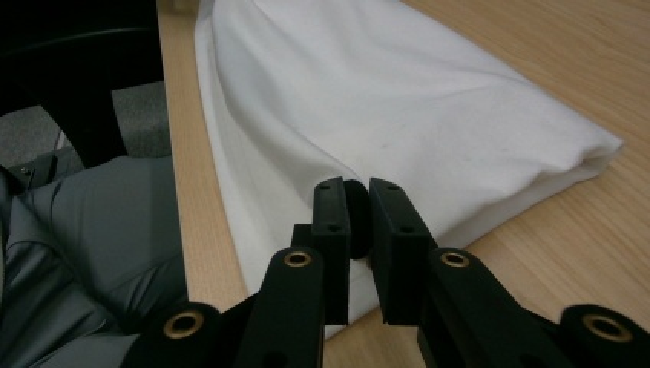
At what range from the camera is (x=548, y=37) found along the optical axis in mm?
259

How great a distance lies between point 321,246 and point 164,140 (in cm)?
128.9

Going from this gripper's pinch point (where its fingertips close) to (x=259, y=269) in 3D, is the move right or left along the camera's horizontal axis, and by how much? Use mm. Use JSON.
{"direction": "left", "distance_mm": 35}

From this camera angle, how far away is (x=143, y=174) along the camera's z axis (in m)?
0.383

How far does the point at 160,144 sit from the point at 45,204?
35.86 inches

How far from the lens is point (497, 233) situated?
151mm

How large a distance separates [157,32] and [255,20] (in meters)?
0.169

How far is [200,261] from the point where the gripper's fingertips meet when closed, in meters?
0.084

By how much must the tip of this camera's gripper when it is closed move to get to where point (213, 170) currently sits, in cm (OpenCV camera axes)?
(-7.3, -1.4, 8.0)

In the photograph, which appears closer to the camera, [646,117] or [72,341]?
[646,117]

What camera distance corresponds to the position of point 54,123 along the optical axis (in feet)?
4.525

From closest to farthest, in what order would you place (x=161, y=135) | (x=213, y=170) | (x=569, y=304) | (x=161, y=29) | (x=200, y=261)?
(x=569, y=304) < (x=200, y=261) < (x=213, y=170) < (x=161, y=29) < (x=161, y=135)

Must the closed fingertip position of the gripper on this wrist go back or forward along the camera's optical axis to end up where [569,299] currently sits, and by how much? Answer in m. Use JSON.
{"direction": "forward", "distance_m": 0.018}

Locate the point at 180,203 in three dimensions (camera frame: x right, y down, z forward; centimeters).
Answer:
(-7.7, 1.1, 17.9)

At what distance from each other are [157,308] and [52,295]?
3.70 inches

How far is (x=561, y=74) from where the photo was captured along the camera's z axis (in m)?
0.227

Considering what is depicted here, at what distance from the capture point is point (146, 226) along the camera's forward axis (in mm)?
353

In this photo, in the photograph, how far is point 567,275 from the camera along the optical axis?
0.448ft

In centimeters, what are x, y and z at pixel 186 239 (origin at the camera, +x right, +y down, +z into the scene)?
(-6.8, 2.8, 16.3)

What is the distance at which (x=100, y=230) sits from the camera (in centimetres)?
34.1

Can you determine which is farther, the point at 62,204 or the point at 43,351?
the point at 62,204

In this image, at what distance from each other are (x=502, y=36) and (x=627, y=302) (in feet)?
0.707

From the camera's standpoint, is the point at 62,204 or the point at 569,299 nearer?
the point at 569,299

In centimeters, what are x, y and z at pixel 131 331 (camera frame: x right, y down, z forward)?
(-19.7, 15.2, 33.8)

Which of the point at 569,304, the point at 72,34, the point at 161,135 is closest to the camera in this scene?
the point at 569,304

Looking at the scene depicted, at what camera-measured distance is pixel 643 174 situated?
16.8 cm

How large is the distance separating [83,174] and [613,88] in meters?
0.507
